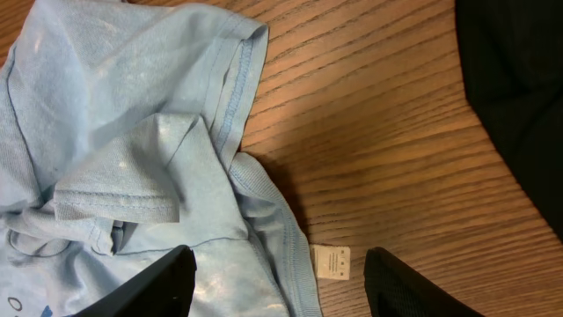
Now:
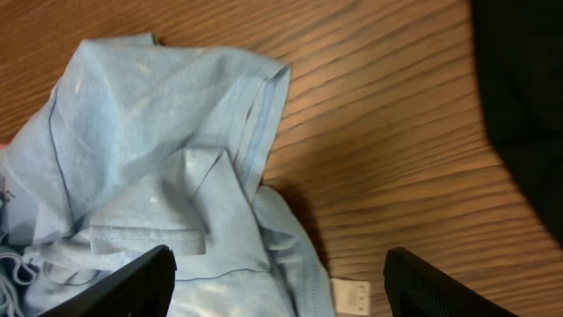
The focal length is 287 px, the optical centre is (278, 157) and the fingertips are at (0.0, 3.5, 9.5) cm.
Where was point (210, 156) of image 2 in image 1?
[185, 122]
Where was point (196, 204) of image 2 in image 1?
[171, 172]
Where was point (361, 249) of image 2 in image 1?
[341, 214]
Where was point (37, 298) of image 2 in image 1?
[2, 268]
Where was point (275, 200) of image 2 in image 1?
[253, 167]
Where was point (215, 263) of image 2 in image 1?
[192, 232]
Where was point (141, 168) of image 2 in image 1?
[111, 134]
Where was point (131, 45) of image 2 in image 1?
[95, 0]
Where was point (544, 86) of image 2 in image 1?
[525, 42]
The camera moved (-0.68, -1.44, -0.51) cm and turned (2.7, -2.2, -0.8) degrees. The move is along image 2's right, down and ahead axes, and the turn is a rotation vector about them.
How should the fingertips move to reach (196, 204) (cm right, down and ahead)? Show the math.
Same point in image 1: (171, 172)
Lens distortion: small
Corrected for the turn = (171, 172) rotated by (-2.7, 2.2, 0.8) degrees = (183, 184)
Shift in y = 184 - 204 = -20 px
Pixels from centre = 184 - 157 = 27 px
Depth = (focal length · move down - pixels from centre · move ahead) / shift = (287 · (-1.44) - 27 · (-0.51)) / (-20) = (-413.28 - (-13.77)) / (-20) = -399.51 / (-20) = 20.0 cm
Right of the camera = (x - centre x) · depth / focal length = (196 - 278) · 20.0 / 287 = -5.7 cm
Down from the camera = (y - centre y) · depth / focal length = (204 - 157) · 20.0 / 287 = 3.3 cm
From the fingertips = (right, down, depth) - fingertips = (-5.7, 3.3, 20.0) - (0.0, 3.5, 9.5) = (-5.7, -0.2, 10.5) cm
Between the fingers? no
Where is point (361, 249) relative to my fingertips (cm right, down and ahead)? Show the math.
Same point in image 1: (341, 214)
Lens distortion: small
Corrected for the turn = (341, 214) rotated by (-2.7, 2.2, 0.8) degrees = (352, 230)
Shift in y = 230 - 249 = -19 px
Pixels from centre = 230 - 157 = 73 px
Depth = (focal length · move down - pixels from centre · move ahead) / shift = (287 · (-1.44) - 73 · (-0.51)) / (-19) = (-413.28 - (-37.23)) / (-19) = -376.05 / (-19) = 19.8 cm
Right of the camera = (x - centre x) · depth / focal length = (361 - 278) · 19.8 / 287 = 5.7 cm
Down from the camera = (y - centre y) · depth / focal length = (249 - 157) · 19.8 / 287 = 6.3 cm
From the fingertips = (right, down, depth) - fingertips = (5.7, 6.3, 19.8) - (0.0, 3.5, 9.5) = (5.7, 2.8, 10.3) cm
Between the fingers? no
